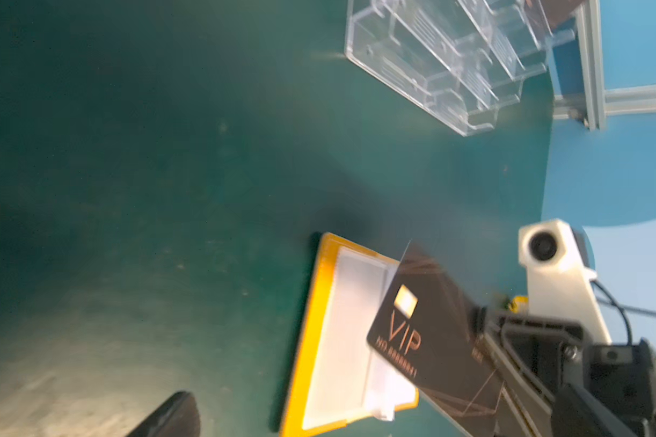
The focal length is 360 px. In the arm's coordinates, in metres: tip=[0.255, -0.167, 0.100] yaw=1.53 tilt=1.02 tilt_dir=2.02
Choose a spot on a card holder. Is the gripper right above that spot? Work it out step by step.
Card holder: pixel (311, 343)
Going straight down, the gripper lands at: (182, 328)
Gap right in the image ≈ 0.064 m
Gap up in the image ≈ -0.026 m
Image right, in the arm's axes = (cos(yaw), sin(yaw)) = (cos(1.53), sin(1.53)) = (0.041, 0.999)
Image up, in the arm's axes = (-sin(yaw), cos(yaw)) = (-0.999, 0.041)
Move = gap right * image right + gap up * image up = 0.064 * (0.041, 0.999) + (-0.026) * (-0.999, 0.041) = (0.029, 0.063) m
New position = tip + move = (0.255, -0.167) + (0.029, 0.063) = (0.284, -0.104) m
Length of the move = sqrt(0.029^2 + 0.063^2) = 0.069 m
Lined up (within 0.02 m)? 0.069 >= 0.02, so no
